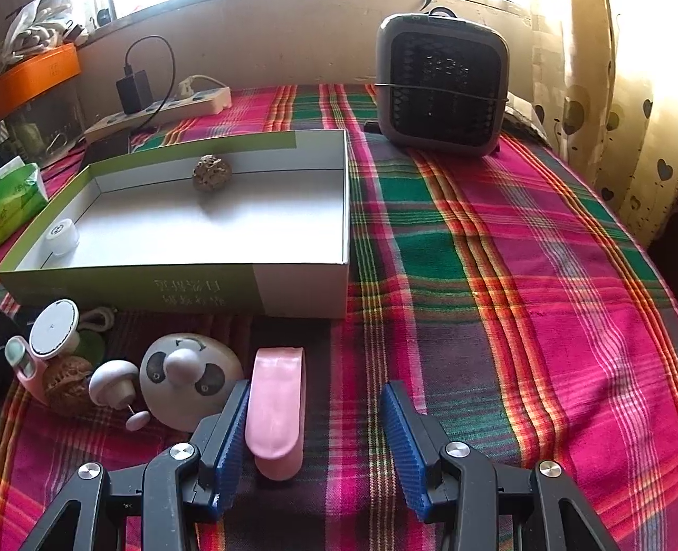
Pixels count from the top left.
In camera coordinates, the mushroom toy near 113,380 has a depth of 104 millimeters.
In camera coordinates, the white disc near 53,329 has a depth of 107 millimeters.
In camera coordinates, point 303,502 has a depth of 93 millimeters.
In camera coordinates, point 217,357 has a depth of 114 millimeters.
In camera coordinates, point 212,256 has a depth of 181 millimeters.
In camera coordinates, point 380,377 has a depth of 131 millimeters.
